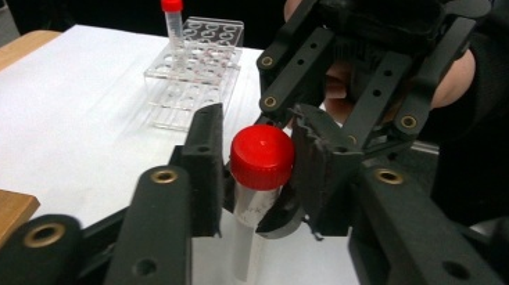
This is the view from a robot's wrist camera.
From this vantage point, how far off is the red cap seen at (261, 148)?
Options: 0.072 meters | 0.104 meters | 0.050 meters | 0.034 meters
0.104 meters
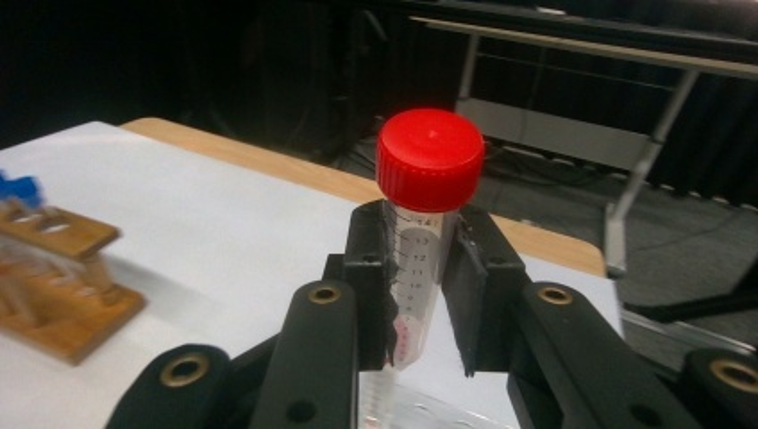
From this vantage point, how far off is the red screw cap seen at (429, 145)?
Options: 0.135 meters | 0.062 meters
0.062 meters
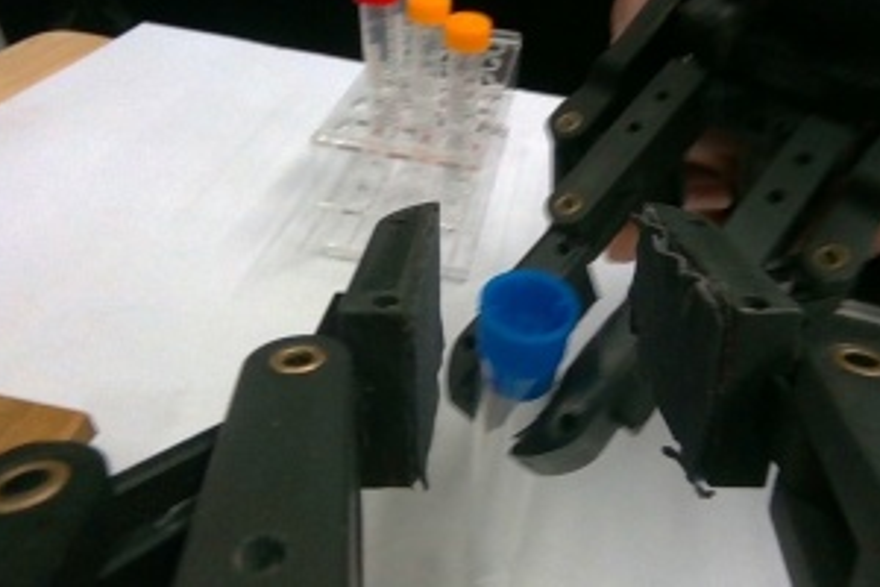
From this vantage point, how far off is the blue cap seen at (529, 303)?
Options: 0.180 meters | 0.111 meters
0.111 meters
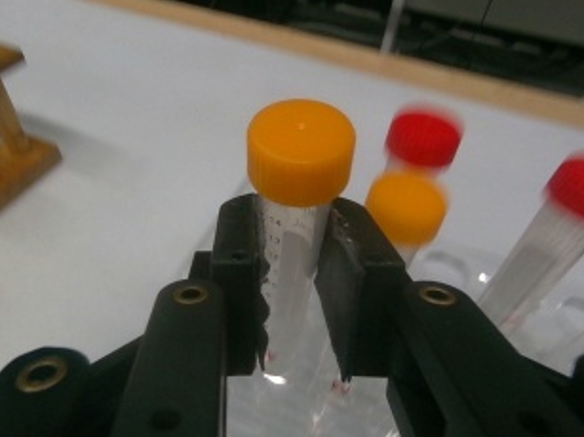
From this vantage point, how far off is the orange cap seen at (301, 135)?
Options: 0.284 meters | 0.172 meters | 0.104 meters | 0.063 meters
0.063 meters
